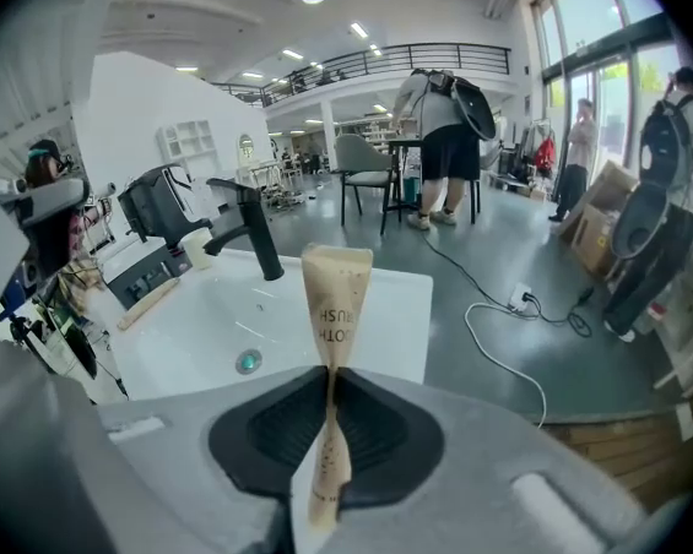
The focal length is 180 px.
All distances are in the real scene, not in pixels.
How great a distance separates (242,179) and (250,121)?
1.634m

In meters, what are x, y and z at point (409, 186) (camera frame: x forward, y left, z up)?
(2.151, -0.801, 1.137)

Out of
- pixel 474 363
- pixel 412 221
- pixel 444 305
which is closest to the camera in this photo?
pixel 474 363

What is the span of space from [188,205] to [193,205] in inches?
2.76

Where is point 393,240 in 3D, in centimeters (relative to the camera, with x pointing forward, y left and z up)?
(144.7, -37.5, 28.9)

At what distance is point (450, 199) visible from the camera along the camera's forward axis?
147.7 cm

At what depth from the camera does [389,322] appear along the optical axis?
9.93 inches

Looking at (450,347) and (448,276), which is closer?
(450,347)

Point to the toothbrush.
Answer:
[335,297]

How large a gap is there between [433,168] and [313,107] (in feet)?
20.304

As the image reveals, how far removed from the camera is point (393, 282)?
310 millimetres

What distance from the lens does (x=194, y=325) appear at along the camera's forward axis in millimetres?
286

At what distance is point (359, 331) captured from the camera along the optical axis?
0.248 m

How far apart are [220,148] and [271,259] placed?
169.09 inches

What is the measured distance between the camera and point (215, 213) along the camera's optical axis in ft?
8.974

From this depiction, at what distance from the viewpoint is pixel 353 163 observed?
126.3cm

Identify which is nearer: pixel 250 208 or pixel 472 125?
pixel 250 208

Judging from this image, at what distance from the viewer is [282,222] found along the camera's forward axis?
2103 millimetres
